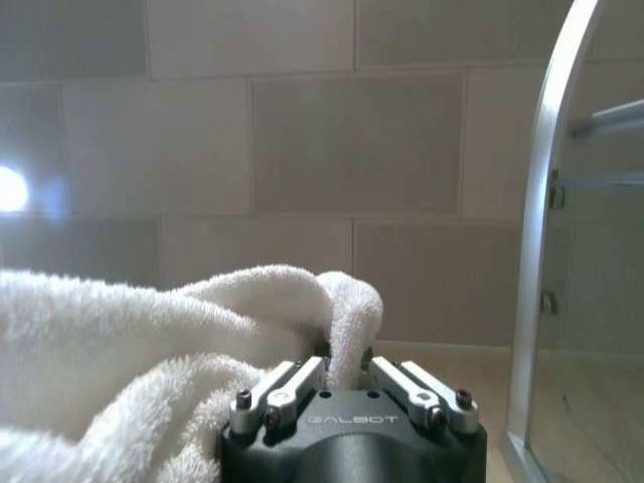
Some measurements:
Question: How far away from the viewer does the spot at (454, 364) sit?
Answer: That's 88.8 cm.

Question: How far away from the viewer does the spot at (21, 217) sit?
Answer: That's 106.5 cm.

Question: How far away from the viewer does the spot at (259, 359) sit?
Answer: That's 18.9 cm.

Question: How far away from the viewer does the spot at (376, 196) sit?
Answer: That's 91.9 cm.

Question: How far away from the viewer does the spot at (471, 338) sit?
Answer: That's 93.2 cm.

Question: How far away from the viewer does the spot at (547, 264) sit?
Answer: That's 54.3 cm.

